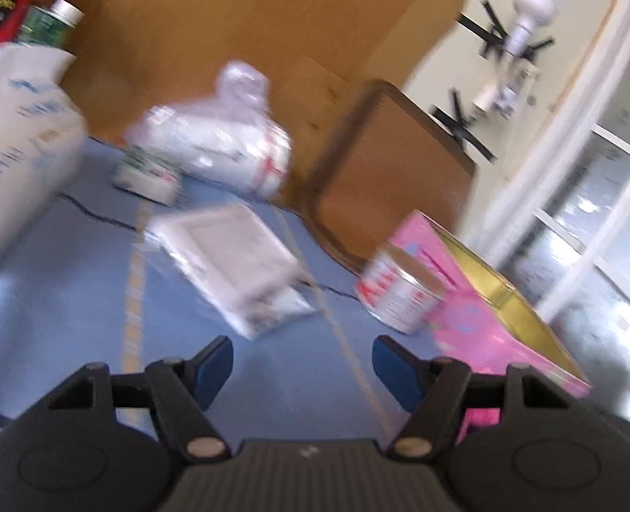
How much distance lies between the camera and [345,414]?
19.9 cm

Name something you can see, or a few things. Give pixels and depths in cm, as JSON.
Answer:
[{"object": "small green pack", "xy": [145, 173], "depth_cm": 26.1}, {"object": "red-white tin", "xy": [400, 291], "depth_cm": 31.8}, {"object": "blue tablecloth", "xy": [66, 314], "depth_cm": 13.7}, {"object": "white flat case", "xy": [229, 257], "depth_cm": 20.8}]

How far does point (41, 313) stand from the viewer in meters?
0.127

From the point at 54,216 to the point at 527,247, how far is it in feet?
2.831

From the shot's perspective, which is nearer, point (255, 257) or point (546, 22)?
point (255, 257)

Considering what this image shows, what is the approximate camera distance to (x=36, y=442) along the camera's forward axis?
47mm

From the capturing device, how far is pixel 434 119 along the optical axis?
55.2cm

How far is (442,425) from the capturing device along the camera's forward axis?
65 millimetres

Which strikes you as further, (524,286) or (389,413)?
(524,286)

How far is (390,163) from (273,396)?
1.415 ft

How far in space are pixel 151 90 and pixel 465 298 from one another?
44.5 cm

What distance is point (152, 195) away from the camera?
0.268 m

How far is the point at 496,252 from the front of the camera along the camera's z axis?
2.539 ft

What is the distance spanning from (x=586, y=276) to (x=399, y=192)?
0.444 meters

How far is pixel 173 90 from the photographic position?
0.378m

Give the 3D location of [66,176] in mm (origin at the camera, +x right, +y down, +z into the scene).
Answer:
(-182, -60, 205)

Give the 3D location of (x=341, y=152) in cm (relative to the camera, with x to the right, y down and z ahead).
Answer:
(3.8, -14.7, 48.2)

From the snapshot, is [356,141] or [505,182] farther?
[505,182]
